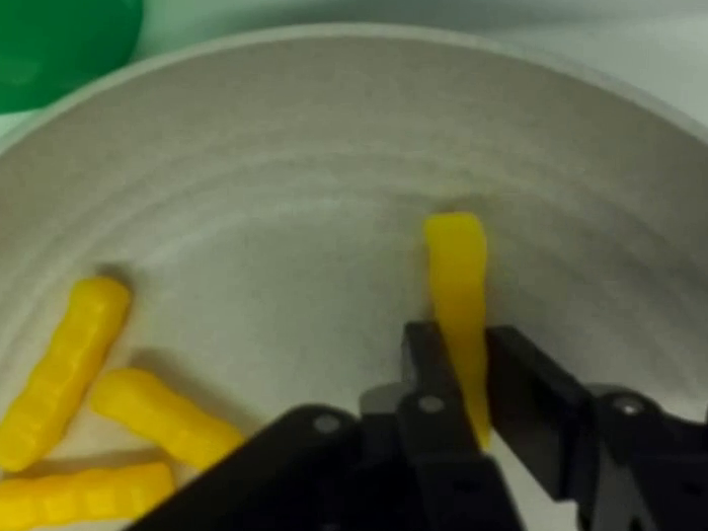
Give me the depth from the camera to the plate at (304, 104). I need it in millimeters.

164

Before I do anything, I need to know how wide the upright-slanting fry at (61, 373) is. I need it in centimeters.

1.3

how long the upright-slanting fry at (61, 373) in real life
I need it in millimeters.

54

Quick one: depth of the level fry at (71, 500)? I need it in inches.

7.2

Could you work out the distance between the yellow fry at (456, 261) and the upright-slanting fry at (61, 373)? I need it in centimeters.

9.8

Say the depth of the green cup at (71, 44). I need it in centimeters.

14.8

